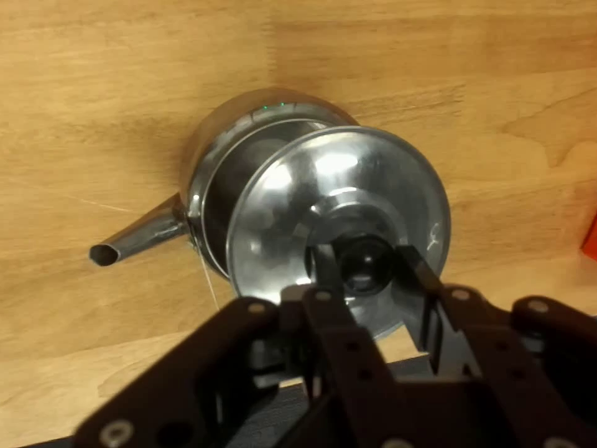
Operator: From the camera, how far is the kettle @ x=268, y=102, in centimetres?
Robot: 22.6 cm
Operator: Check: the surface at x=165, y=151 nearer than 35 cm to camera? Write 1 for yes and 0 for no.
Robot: 1
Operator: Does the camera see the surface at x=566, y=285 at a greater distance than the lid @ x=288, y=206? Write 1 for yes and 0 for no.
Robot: 1
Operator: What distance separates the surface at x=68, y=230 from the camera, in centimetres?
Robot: 27.7 cm
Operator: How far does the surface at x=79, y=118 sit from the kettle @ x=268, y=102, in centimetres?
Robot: 11.3 cm
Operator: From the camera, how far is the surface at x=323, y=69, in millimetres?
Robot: 282 mm
